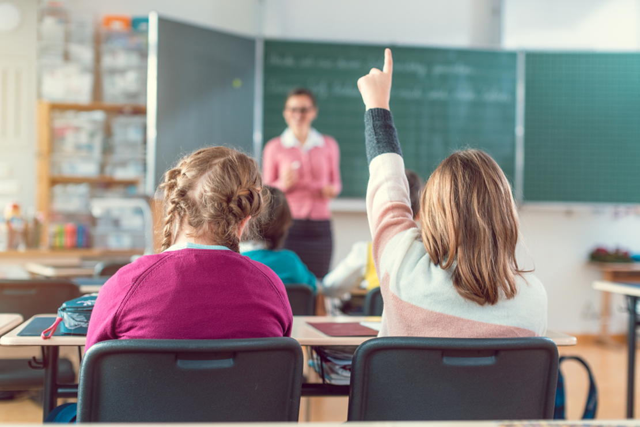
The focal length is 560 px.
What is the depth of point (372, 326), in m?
1.570
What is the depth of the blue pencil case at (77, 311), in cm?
127.9
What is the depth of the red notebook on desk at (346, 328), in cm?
145.6
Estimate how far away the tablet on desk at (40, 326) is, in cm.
137.0
